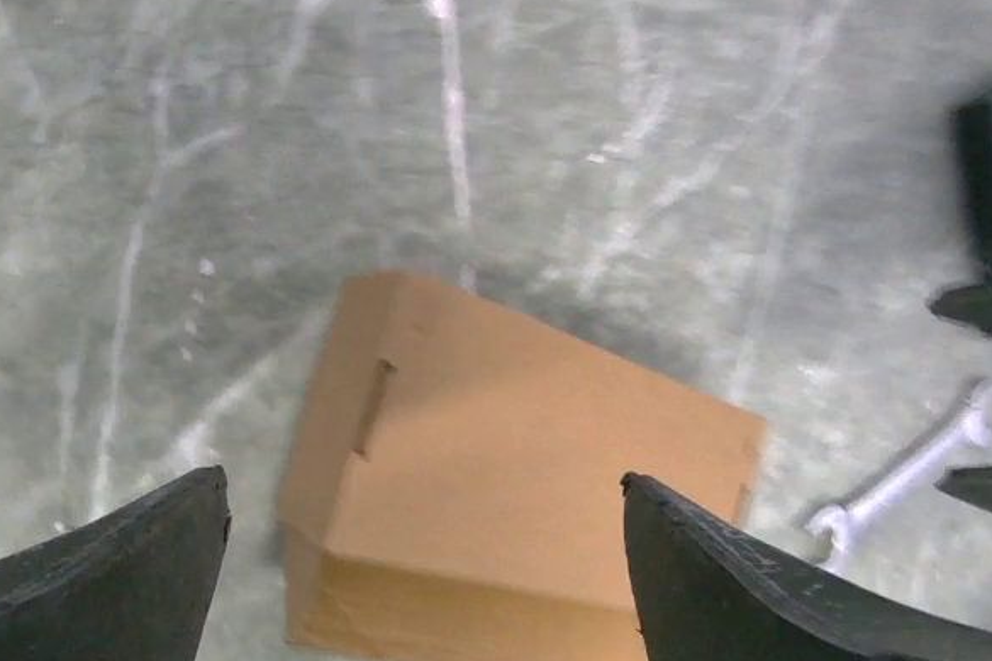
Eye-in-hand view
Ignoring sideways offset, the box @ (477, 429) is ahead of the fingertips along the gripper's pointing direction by 6.4 cm.
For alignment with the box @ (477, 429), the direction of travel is right.
